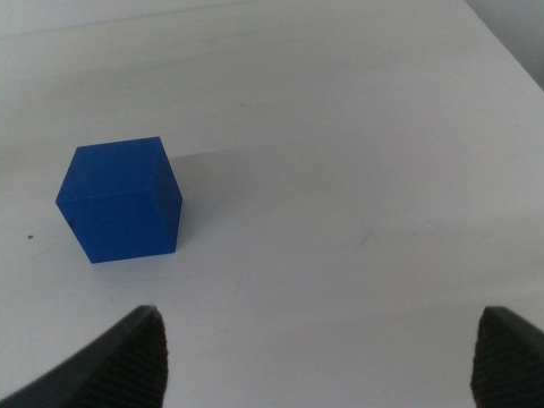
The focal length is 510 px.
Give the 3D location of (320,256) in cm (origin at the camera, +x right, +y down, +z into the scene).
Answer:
(2.8, 3.0, 29.5)

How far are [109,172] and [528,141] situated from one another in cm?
27.5

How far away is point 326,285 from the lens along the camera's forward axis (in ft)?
0.915

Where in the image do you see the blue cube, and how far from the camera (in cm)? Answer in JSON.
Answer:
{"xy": [120, 198], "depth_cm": 27.9}

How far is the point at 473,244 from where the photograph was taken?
0.287 meters

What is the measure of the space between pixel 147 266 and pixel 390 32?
1.119ft

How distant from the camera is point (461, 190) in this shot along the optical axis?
0.321 m

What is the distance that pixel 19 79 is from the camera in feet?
1.684

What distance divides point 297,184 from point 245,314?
10.7 centimetres

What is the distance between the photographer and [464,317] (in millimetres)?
253

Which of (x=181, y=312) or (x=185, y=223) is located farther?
(x=185, y=223)

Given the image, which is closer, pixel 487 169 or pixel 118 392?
pixel 118 392

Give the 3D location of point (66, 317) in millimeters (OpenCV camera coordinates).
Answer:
(-111, 62, 285)

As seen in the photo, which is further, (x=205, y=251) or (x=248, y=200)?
(x=248, y=200)

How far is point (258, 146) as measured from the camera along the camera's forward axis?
0.382m

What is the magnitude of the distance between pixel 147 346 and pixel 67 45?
536 mm

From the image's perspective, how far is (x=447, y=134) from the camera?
36.7 centimetres

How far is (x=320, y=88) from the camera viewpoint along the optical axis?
436mm
